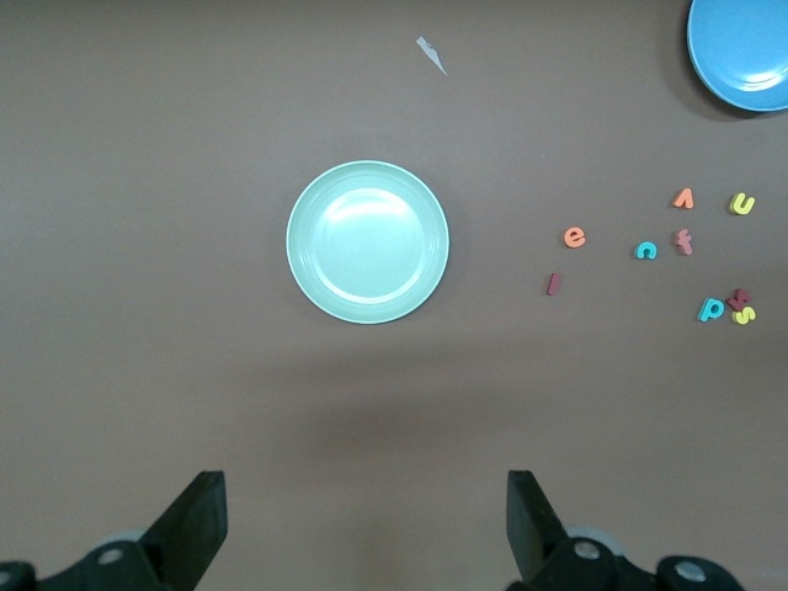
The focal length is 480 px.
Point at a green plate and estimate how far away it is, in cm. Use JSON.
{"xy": [367, 241], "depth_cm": 59.9}
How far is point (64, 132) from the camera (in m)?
0.583
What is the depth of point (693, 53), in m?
0.567
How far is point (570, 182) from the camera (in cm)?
60.0
